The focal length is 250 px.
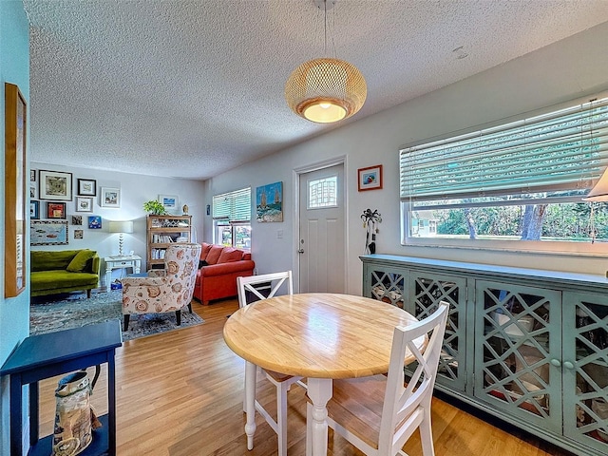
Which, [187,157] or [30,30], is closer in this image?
[30,30]

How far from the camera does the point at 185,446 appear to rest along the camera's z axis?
4.60 feet

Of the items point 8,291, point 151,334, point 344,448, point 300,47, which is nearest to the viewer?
point 8,291

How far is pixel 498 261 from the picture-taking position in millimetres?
1827

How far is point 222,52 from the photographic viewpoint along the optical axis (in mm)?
1718

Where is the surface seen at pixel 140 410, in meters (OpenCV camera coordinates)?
(-1.11, 1.23, 1.69)

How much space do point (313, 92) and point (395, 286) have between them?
1594mm

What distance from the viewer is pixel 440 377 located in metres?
1.77

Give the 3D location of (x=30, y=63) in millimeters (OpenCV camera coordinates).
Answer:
(-2000, -1207, 1830)

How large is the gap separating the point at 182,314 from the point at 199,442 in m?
2.37

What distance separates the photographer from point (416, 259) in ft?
6.77

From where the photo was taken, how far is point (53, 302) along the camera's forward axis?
3.93 metres

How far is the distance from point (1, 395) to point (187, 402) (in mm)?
1006

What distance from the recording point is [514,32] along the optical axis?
1522 mm

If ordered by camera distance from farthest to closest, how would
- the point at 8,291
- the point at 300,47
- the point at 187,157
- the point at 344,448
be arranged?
the point at 187,157
the point at 300,47
the point at 344,448
the point at 8,291

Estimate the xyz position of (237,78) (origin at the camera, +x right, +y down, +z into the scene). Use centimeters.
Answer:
(-54, -121, 203)

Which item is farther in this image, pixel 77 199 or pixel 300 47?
pixel 77 199

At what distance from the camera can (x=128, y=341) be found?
270 cm

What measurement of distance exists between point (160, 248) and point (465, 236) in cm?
565

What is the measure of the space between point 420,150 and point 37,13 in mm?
2781

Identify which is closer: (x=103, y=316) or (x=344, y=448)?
(x=344, y=448)

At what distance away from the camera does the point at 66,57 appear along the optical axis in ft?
5.82

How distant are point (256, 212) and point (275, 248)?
822mm
